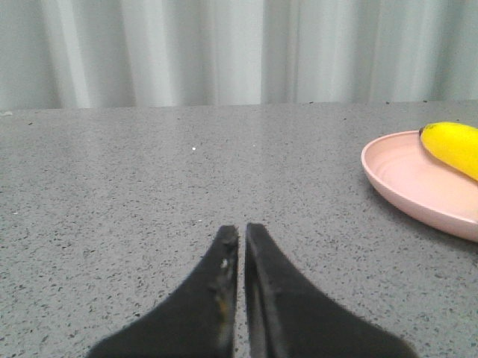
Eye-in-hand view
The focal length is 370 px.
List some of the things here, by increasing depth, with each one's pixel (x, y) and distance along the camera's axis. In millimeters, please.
1. pink plate: [431, 192]; 330 mm
2. yellow banana: [455, 144]; 346 mm
3. white curtain: [54, 54]; 612 mm

